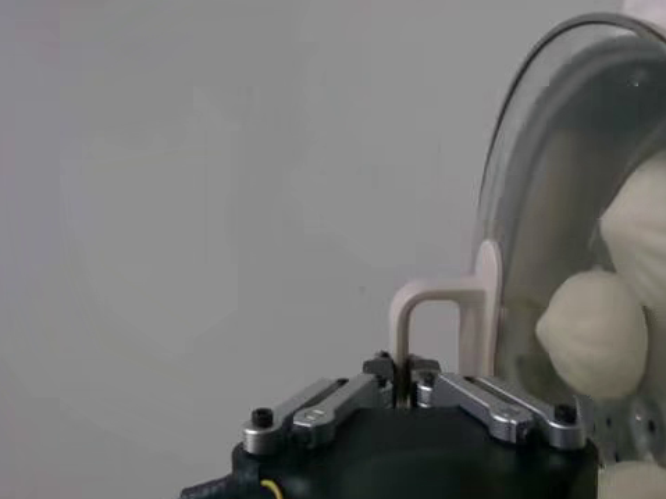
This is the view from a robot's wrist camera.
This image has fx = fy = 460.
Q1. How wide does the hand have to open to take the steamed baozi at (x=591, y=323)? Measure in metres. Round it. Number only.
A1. 0.06

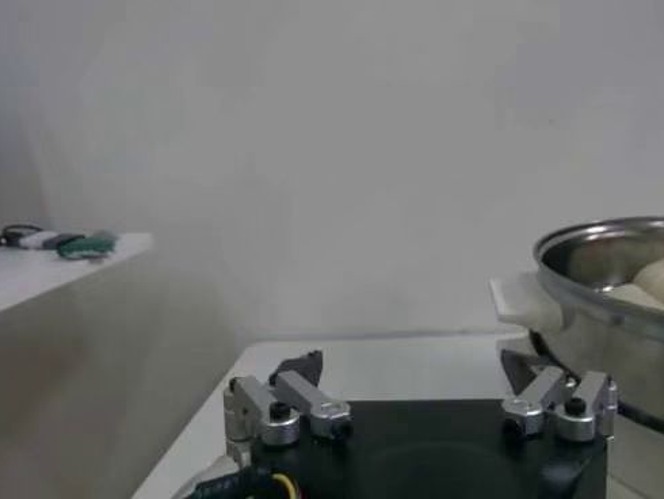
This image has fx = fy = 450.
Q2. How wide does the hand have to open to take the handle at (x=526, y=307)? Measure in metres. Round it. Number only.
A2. 0.04

